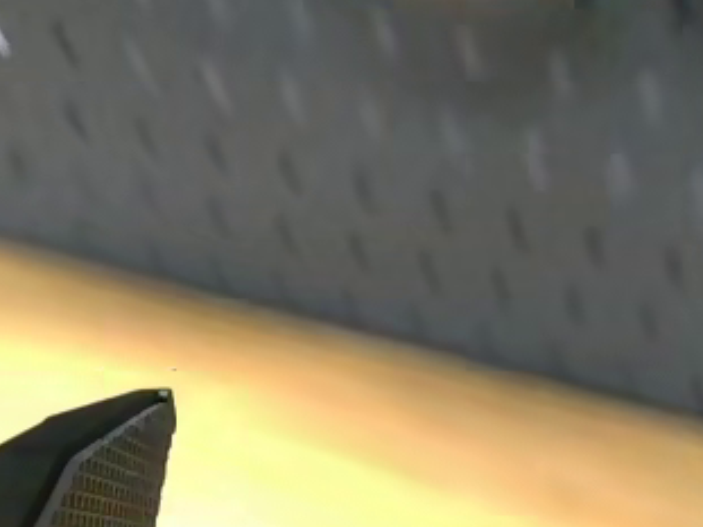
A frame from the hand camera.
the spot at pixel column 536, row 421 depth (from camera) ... 26.8 cm
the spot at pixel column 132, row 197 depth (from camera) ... 28.8 cm
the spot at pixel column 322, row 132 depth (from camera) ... 25.1 cm
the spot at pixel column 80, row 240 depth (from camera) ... 30.7 cm
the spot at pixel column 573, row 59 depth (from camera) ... 21.2 cm
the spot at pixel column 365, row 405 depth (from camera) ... 26.5 cm
